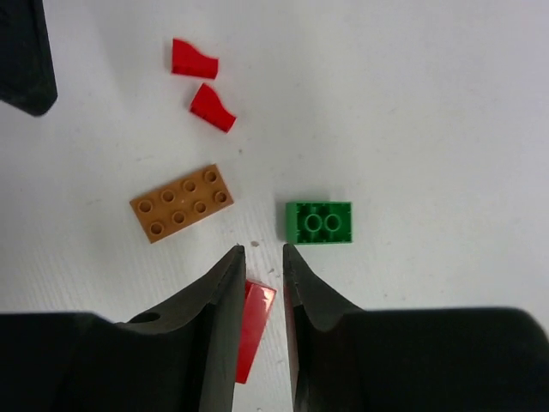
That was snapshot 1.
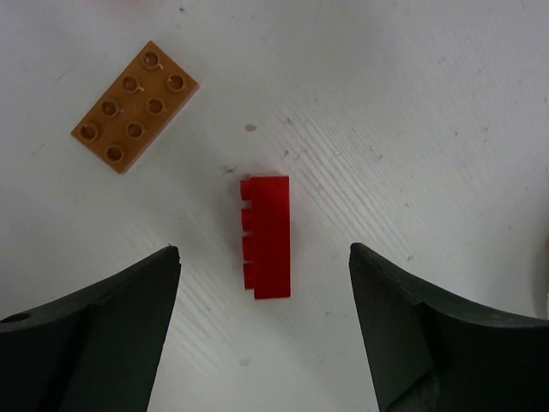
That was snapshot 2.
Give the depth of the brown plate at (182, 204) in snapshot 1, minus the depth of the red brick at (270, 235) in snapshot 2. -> 6.1 centimetres
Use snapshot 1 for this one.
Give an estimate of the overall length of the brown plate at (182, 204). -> Approx. 6.2 centimetres
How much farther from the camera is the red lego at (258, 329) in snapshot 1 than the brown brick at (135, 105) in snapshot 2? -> 5.2 centimetres
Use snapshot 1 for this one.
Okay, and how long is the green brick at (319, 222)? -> Approx. 5.1 centimetres
